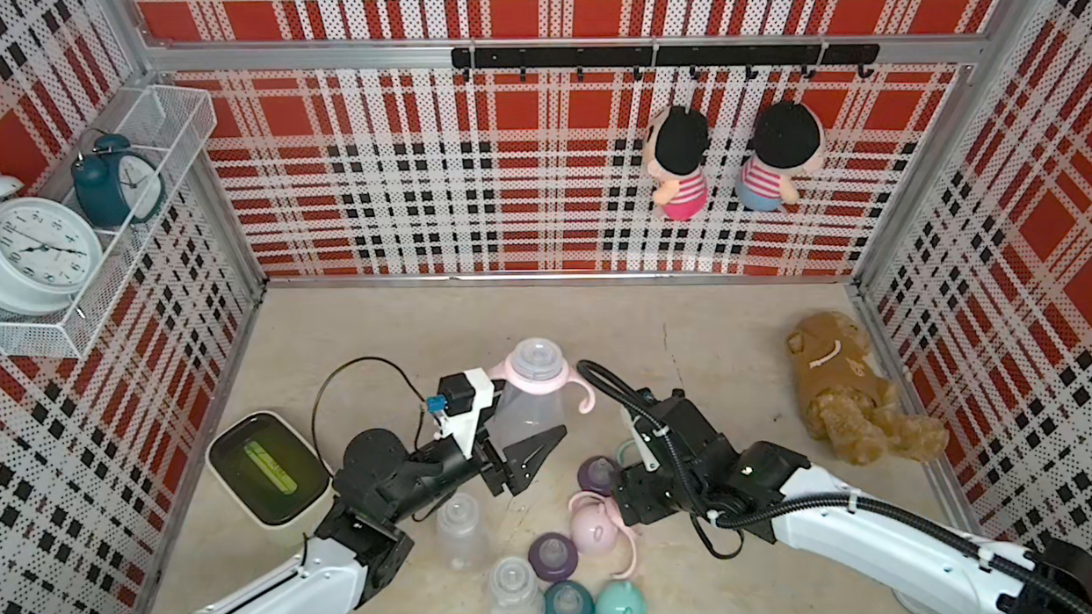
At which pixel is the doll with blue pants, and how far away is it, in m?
(788, 137), 0.937 m
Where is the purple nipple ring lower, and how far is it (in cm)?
(553, 555), 87.5 cm
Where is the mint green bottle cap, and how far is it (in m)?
(621, 610), 0.807 m
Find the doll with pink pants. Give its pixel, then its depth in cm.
(676, 149), 96.5 cm
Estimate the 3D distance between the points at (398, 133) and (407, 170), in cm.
7.5
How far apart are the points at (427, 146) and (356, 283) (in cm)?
35.3
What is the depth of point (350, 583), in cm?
58.4
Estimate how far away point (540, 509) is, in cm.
94.2
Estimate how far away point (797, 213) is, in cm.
118.3
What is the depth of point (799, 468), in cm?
57.8
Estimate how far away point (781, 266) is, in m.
1.264
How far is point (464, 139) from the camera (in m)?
1.058
